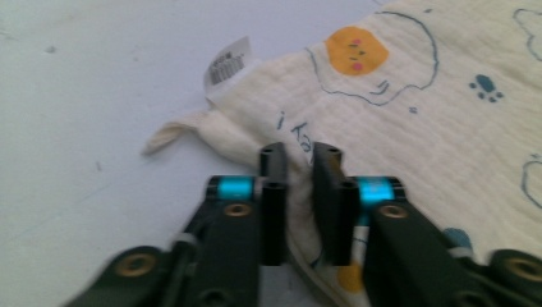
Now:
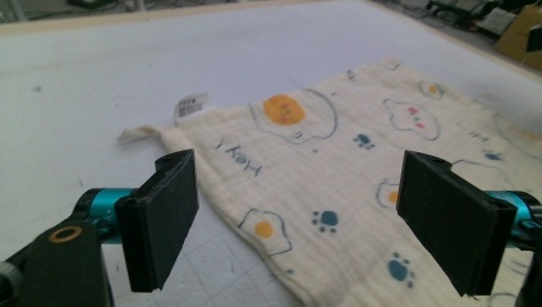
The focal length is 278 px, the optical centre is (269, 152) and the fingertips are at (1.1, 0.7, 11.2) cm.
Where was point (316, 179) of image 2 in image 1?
[421, 165]
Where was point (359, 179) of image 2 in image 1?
[490, 159]
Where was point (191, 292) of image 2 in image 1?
out of view
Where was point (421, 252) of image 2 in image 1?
out of view
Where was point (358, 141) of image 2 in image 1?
[477, 88]
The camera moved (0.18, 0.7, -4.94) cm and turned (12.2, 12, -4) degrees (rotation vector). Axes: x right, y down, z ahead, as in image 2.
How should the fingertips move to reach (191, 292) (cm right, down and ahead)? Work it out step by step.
Match in image 1: out of view, so can't triangulate
Estimated depth ~ 12.1 cm
Right of the camera = (x - centre x) * depth / focal length = (191 - 269) * 12.1 / 278 = -3.4 cm
Down from the camera = (y - centre y) * depth / focal length = (292 - 152) * 12.1 / 278 = 6.1 cm
From the fingertips = (right, down, depth) - fingertips = (-3.4, 6.1, 12.1) - (1.1, 0.7, 11.2) = (-4.5, 5.4, 0.9) cm
If I closed now, would that point be between the fingertips? no
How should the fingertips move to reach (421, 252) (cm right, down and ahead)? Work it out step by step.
Match in image 1: out of view, so can't triangulate
Estimated depth ~ 15.5 cm
Right of the camera = (x - centre x) * depth / focal length = (421 - 269) * 15.5 / 278 = 8.5 cm
Down from the camera = (y - centre y) * depth / focal length = (252 - 152) * 15.5 / 278 = 5.6 cm
From the fingertips = (right, down, depth) - fingertips = (8.5, 5.6, 15.5) - (1.1, 0.7, 11.2) = (7.4, 4.9, 4.3) cm
If I closed now, would that point be between the fingertips? no
